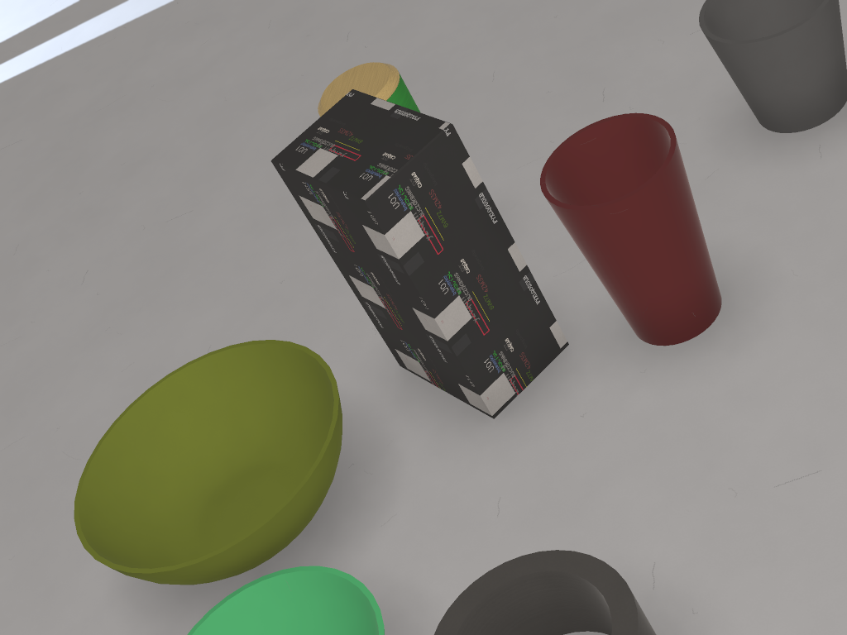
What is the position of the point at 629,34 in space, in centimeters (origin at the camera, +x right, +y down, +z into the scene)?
(14.2, -19.6, 109.8)

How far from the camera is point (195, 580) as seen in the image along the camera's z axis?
2.732 feet

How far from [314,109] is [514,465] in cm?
45.3

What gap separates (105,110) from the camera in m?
1.363

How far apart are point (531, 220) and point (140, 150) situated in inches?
16.55

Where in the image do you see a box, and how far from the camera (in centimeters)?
(423, 248), 81.1 centimeters

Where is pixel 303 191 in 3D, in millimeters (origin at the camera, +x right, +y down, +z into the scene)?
(-64, -67, 844)

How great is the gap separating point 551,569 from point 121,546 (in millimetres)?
282

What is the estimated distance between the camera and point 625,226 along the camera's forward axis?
0.795 metres

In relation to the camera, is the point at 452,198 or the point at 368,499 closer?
the point at 452,198

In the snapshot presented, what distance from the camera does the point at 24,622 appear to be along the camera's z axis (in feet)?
3.043

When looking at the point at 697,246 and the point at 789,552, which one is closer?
the point at 789,552

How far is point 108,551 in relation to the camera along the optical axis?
2.864ft

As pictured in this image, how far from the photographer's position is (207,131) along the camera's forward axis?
1259 millimetres

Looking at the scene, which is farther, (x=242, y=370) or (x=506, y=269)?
(x=242, y=370)

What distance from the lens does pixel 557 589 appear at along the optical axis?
0.729 meters

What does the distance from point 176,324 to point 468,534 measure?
33.7 cm

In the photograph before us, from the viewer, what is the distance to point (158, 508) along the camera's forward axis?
0.924 metres
